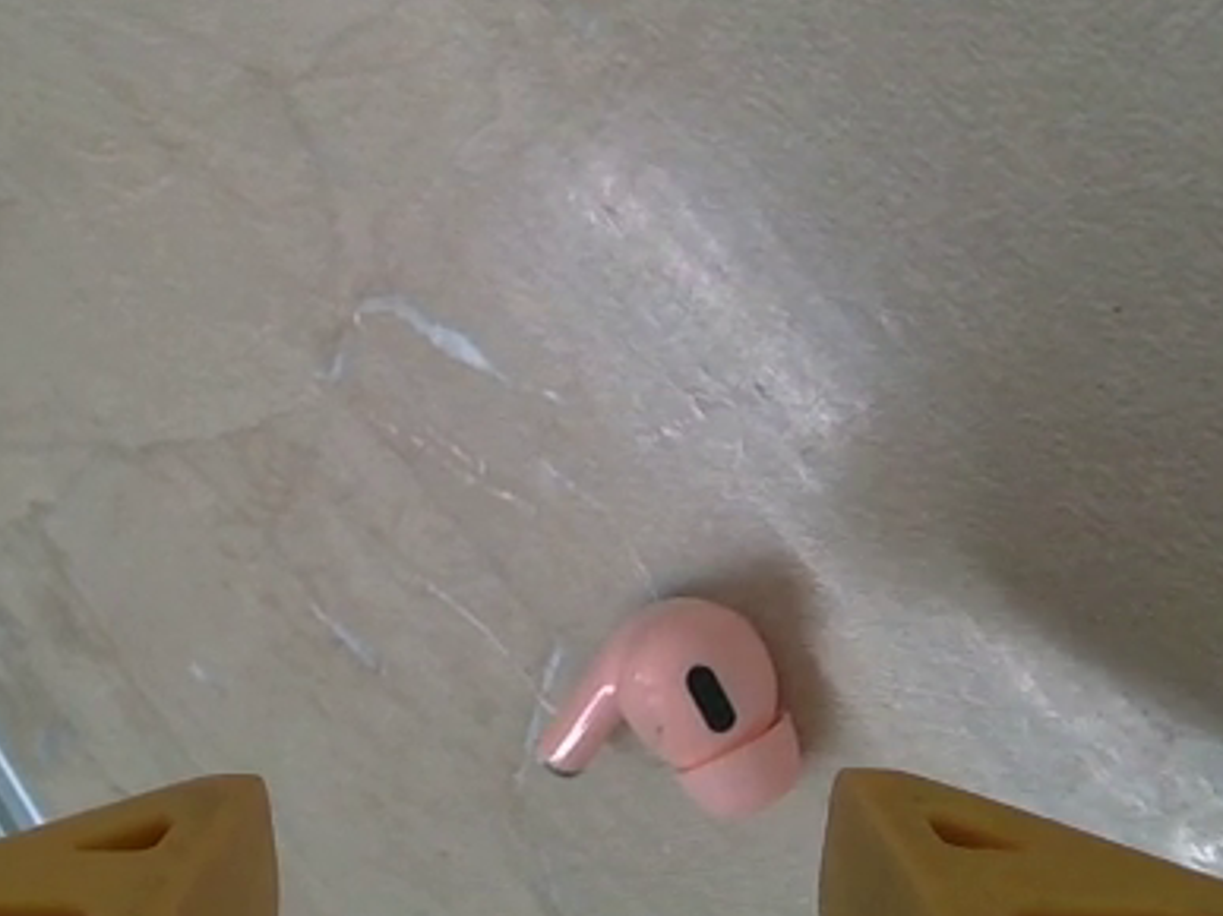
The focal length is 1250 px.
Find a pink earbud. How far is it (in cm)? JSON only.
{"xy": [687, 671], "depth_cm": 11.8}
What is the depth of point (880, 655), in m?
0.119
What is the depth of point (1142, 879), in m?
0.073
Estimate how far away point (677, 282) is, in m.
0.125
